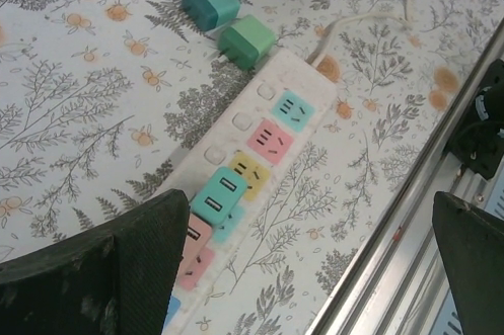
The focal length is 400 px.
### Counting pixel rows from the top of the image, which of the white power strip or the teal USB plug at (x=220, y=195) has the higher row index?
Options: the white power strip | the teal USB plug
the teal USB plug

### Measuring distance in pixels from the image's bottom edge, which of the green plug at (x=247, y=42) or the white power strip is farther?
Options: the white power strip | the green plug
the green plug

